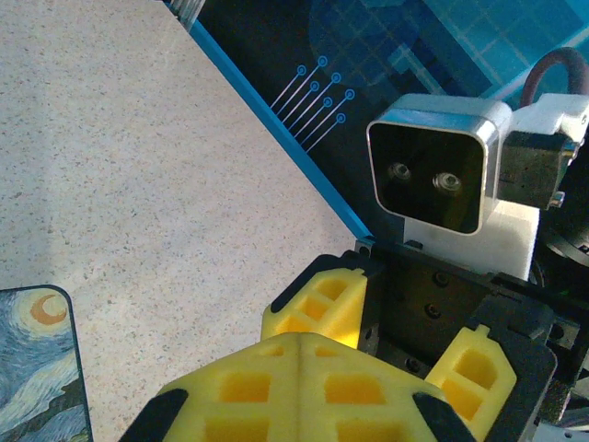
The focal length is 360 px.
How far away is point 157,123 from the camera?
47.7 centimetres

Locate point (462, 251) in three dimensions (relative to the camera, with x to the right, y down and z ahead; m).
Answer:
(0.072, 0.013, 0.154)

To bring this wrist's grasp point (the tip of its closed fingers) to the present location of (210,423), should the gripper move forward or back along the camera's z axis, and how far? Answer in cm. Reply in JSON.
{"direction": "back", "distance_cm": 3.6}

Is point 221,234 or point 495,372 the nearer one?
point 495,372

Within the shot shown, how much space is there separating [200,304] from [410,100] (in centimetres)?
31.7

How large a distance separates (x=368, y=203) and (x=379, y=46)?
26.2 cm

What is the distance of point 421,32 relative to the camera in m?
0.52

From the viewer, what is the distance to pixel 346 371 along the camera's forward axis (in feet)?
0.23

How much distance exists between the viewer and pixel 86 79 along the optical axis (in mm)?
441

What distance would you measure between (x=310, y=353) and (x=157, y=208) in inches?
14.63

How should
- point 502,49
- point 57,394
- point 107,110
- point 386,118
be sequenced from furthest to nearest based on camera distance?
1. point 502,49
2. point 107,110
3. point 57,394
4. point 386,118

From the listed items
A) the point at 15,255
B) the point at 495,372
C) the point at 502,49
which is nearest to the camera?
the point at 495,372

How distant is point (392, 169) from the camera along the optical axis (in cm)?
13.5

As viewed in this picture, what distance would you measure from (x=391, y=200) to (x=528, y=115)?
54 millimetres

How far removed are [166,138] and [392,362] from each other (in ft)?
1.35

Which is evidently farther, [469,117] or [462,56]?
[462,56]

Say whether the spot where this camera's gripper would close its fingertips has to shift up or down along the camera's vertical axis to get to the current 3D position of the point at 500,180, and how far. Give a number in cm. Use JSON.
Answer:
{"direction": "up", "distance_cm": 4.8}

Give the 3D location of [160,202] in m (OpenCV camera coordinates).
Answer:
(-0.156, -0.021, 0.416)

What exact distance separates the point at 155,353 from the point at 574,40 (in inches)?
23.48

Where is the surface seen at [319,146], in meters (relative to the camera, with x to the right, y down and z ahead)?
(0.048, -0.138, 0.673)

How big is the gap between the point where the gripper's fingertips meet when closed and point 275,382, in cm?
2.7

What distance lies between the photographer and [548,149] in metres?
0.10

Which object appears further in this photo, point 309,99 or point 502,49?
point 309,99

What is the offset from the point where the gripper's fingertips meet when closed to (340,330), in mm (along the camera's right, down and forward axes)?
(16, 7, 42)

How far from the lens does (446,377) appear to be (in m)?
0.10

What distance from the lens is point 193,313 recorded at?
37.0 centimetres

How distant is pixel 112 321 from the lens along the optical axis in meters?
0.32
